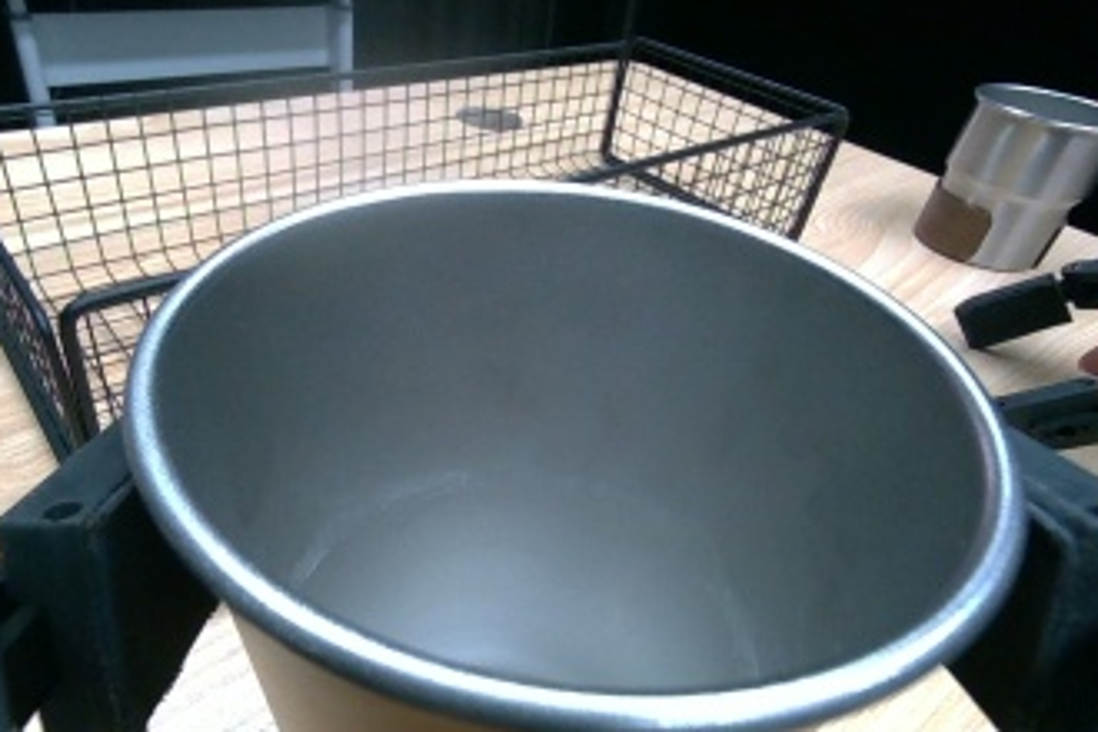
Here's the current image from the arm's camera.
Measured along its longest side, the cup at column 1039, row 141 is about 11 centimeters.
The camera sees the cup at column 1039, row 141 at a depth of 37 centimeters.
